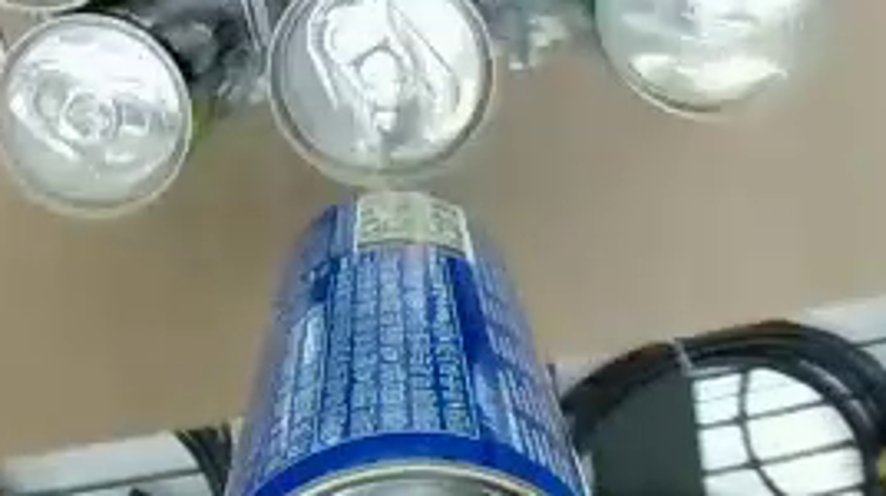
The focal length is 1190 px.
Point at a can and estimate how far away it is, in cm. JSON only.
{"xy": [378, 64], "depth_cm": 26.4}
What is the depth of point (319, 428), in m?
0.150
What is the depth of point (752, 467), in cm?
63.7
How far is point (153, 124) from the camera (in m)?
0.287
